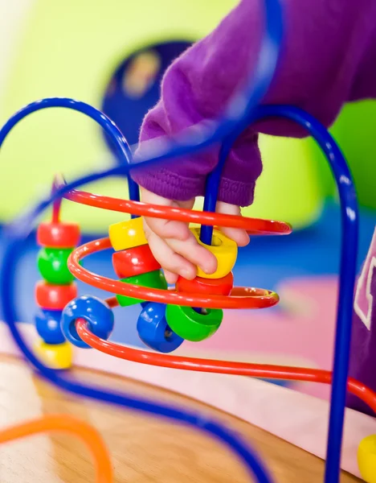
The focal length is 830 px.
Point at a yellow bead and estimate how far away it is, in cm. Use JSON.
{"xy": [219, 253], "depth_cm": 41.1}
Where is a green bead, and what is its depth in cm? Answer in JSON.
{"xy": [194, 322], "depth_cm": 42.5}
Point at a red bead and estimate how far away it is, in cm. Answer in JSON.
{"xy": [206, 285], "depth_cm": 41.4}
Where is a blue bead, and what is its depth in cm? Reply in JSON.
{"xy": [91, 315], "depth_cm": 46.0}
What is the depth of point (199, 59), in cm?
37.5
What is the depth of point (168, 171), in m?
0.39
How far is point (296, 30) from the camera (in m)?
0.35
